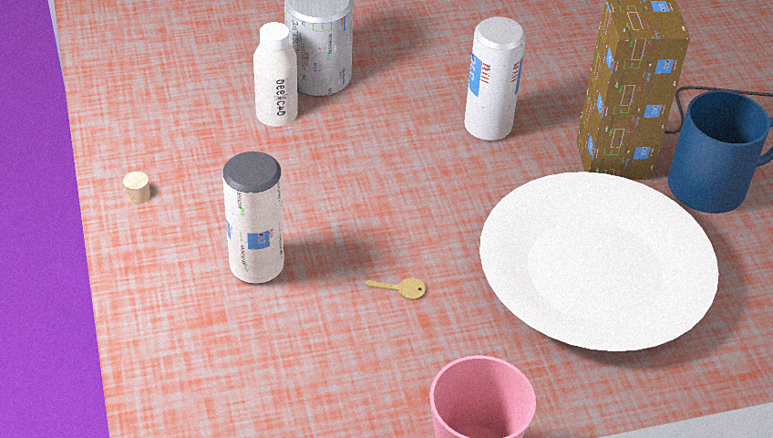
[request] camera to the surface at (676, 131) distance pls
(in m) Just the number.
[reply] 1.39
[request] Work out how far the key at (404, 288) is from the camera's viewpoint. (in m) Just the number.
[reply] 1.21
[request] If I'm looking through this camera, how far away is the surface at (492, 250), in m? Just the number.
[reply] 1.23
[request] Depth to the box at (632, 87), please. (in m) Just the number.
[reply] 1.24
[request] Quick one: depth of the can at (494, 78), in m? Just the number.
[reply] 1.30
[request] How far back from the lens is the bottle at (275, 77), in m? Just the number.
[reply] 1.32
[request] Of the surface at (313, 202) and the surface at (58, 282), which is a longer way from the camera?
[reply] surface at (58, 282)
